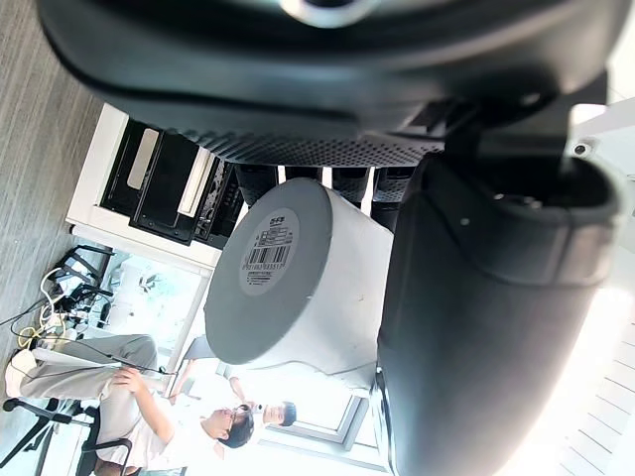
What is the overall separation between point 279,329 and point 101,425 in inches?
79.74

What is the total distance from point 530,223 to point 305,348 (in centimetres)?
6.3

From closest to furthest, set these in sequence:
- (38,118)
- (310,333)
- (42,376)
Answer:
(310,333), (38,118), (42,376)

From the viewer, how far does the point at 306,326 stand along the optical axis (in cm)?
8.0

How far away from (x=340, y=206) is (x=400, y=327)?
0.144 feet

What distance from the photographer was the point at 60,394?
54.46 inches

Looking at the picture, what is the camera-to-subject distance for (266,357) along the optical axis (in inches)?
3.29

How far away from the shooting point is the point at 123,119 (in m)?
1.35

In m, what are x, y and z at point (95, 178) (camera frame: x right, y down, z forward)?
(-1.090, -0.348, 1.351)

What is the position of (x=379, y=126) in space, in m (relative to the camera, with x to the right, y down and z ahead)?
(0.009, -0.025, 0.059)

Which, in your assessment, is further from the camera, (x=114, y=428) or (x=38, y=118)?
(x=114, y=428)

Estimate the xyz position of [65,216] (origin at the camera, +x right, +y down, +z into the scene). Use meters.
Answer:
(-1.217, -0.169, 1.335)

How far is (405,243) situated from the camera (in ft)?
0.20

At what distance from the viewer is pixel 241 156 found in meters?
0.10

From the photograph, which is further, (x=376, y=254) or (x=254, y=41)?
(x=376, y=254)

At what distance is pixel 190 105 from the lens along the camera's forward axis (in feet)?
0.18

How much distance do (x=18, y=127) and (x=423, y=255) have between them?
1432 mm

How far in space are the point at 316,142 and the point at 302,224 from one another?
26mm

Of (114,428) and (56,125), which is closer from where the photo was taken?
(56,125)

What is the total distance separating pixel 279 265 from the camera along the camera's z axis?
94mm

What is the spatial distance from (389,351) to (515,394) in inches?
1.00

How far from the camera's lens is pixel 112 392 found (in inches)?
56.97

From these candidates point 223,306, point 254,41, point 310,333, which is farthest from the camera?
point 223,306
